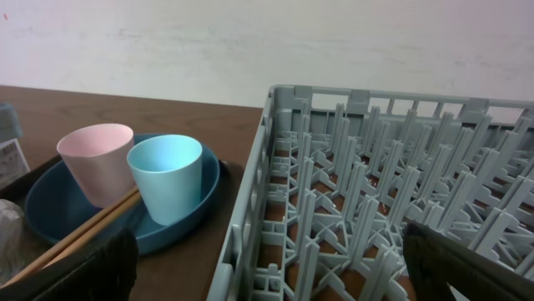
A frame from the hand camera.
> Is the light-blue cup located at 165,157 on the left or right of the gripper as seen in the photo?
Left.
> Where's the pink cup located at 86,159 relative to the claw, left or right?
Left, that's it.
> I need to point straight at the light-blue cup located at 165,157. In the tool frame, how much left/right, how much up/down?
The sideways and vertical offset from the gripper's axis to the light-blue cup located at 165,157 is 4.6 inches left and 2.7 inches down.
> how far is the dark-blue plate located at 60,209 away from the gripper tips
I'd put it at 12.4 inches.
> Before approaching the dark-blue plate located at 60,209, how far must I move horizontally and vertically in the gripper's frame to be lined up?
Move the gripper 9.2 inches left and 4.6 inches down.
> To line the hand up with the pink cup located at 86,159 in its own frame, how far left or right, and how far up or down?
To line the gripper up with the pink cup located at 86,159 in its own frame, it should move 7.2 inches left and 2.0 inches down.
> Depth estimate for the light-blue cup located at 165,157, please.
The depth is 12.4 inches.
